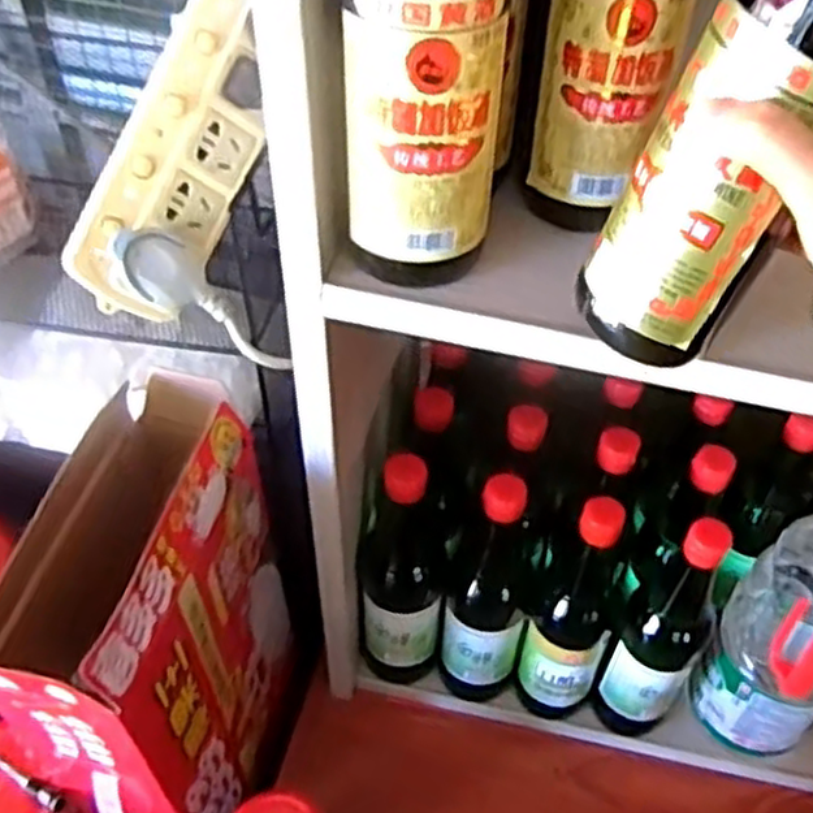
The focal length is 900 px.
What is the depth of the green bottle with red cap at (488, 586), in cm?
72.9
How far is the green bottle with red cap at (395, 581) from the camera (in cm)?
72.6
